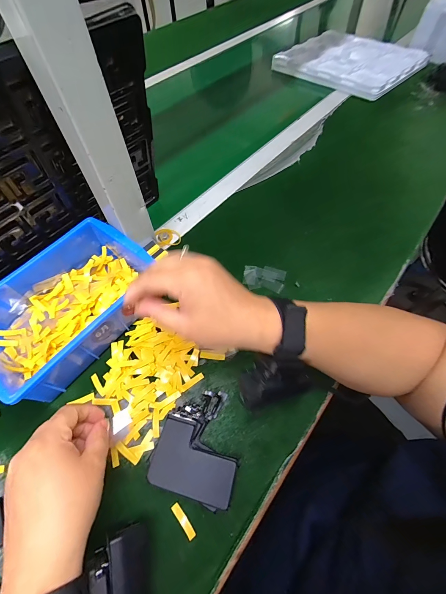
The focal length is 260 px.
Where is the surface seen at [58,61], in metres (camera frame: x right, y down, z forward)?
(-0.117, -0.168, 0.186)

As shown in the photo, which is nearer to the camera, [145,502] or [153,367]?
[145,502]

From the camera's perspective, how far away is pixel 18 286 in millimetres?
313

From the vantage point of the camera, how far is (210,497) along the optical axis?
22.5 cm

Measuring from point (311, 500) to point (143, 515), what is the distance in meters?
0.192

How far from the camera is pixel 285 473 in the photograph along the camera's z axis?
0.251 metres

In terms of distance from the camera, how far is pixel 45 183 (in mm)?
284

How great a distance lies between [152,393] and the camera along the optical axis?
29.1 cm

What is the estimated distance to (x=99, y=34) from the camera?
9.35 inches

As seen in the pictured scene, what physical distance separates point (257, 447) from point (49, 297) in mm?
304

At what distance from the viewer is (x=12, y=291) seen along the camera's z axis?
309mm

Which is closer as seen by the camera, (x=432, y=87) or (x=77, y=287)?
(x=77, y=287)

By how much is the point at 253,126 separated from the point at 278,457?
887 millimetres

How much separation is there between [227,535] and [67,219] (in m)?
0.387

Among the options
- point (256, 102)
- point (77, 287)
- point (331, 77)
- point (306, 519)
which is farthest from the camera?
point (256, 102)

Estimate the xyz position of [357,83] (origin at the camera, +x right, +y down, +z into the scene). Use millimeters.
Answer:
(318, -506, 619)

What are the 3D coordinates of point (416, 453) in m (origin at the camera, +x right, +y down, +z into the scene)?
(0.185, 0.150, 0.250)

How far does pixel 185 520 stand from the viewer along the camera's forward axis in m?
0.235

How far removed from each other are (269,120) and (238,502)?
919mm

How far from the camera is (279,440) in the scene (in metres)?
0.266

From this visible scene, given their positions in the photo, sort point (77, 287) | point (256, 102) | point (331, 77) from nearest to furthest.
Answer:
point (77, 287), point (331, 77), point (256, 102)

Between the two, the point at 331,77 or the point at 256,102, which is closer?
the point at 331,77

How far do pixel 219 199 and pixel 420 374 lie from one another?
37.0cm
